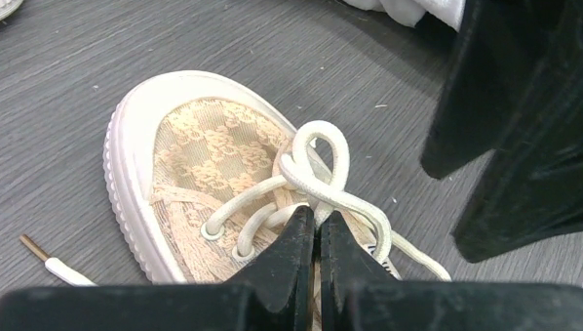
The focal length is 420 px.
lens-to-surface at (368,187) distance = 25.6cm.
camera distance difference the surface at (100,237) vs the surface at (278,244) = 9.6cm.
the surface at (454,9) z-depth = 27.8cm.
the surface at (464,86)–the surface at (454,9) distance = 15.0cm.
estimated depth of the surface at (154,203) = 17.1cm.
lens-to-surface at (464,86) distance = 15.7cm.
